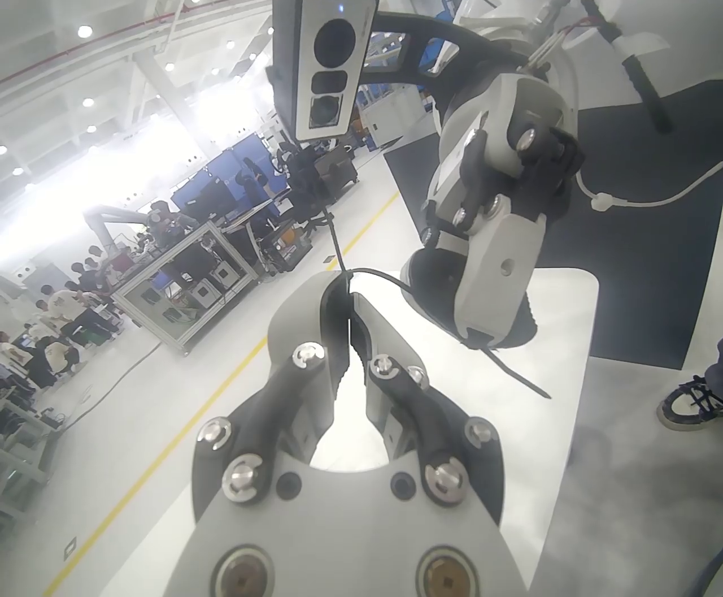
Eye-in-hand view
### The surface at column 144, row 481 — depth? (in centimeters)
about 178.5 centimeters

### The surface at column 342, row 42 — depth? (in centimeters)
about 10.4 centimeters

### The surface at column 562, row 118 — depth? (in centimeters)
about 11.2 centimeters

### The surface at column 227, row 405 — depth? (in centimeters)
about 192.9 centimeters

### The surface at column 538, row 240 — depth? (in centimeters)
about 9.7 centimeters

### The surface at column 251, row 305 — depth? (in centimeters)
about 312.9 centimeters

